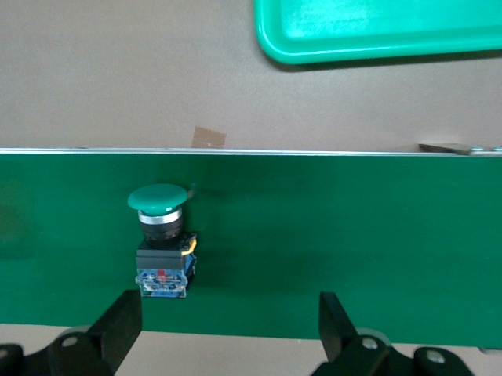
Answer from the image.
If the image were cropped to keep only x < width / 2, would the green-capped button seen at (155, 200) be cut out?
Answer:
No
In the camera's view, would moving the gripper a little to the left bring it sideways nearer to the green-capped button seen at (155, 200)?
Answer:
Yes
